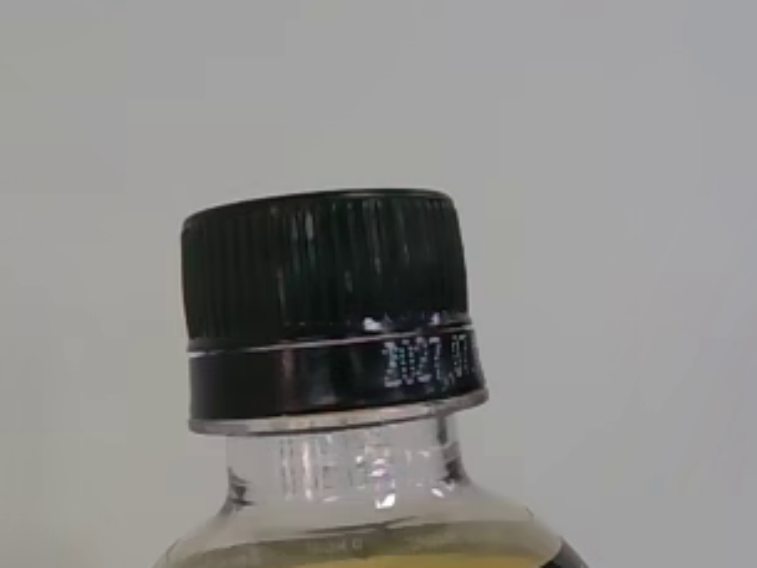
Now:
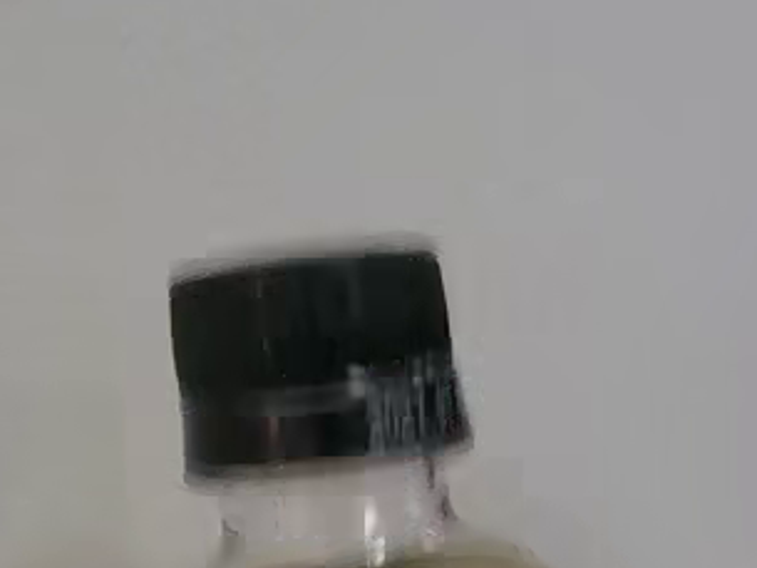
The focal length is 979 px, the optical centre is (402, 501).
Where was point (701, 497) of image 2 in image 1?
[608, 567]
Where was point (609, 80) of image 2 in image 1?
[540, 189]
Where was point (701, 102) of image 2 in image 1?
[626, 209]
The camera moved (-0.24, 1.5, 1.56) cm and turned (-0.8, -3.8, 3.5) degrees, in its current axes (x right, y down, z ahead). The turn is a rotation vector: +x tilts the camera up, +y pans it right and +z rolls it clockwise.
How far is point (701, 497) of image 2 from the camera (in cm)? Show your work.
Same point in image 1: (608, 567)
Lens distortion: small
Without the rotation = (608, 567) rotated by (0.8, 3.8, -3.5) degrees = (680, 539)
Parallax in y = 539 - 497 = 42 px
Pixels from centre = 539 - 501 = 38 px
Depth = (focal length · move down - pixels from centre · move ahead) / parallax = (979 · 1.5 - 38 · 1.56) / 42 = (1468.5 - 59.28) / 42 = 1409.22 / 42 = 33.6 cm
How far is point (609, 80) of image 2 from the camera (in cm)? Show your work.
Same point in image 1: (540, 189)
Lens distortion: small
Without the rotation = (540, 189) rotated by (0.8, 3.8, -3.5) degrees = (588, 160)
Parallax in y = 160 - 80 = 80 px
Pixels from centre = 160 - 501 = -341 px
Depth = (focal length · move down - pixels from centre · move ahead) / parallax = (979 · 1.5 - (-341) · 1.56) / 80 = (1468.5 - (-531.96)) / 80 = 2000.46 / 80 = 25.0 cm
